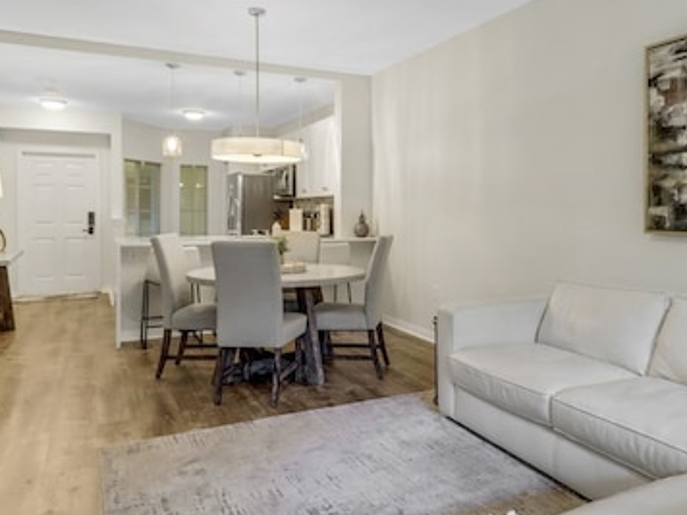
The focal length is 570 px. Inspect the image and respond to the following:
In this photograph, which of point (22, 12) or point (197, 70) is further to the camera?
point (197, 70)

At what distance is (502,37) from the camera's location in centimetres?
387

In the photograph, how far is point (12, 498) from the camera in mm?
2461

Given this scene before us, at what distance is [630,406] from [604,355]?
2.09 feet

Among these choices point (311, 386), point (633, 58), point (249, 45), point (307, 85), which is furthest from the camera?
point (307, 85)

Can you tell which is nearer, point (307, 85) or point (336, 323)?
point (336, 323)

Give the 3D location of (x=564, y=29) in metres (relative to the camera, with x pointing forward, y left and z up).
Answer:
(3.34, -1.35, 1.39)

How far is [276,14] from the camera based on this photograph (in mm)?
4025

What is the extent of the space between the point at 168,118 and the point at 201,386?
5.18m

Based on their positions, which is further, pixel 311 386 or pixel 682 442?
pixel 311 386

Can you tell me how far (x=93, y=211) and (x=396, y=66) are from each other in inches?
189

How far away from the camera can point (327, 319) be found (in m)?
3.95

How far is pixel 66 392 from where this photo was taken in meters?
3.84

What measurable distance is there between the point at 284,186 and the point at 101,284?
2.87 m

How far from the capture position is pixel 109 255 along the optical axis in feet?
26.5

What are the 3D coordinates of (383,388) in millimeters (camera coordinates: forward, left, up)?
(3668, -266, -830)

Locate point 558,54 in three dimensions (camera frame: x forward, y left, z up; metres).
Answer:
(3.39, -1.34, 1.26)

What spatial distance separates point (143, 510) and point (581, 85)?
3061 mm

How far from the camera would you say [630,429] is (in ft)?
6.09

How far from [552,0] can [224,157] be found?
2.64 meters

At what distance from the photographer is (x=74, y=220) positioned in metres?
7.96

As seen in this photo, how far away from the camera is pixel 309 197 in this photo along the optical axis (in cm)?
692

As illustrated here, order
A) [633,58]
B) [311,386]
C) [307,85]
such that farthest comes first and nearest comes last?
[307,85] → [311,386] → [633,58]
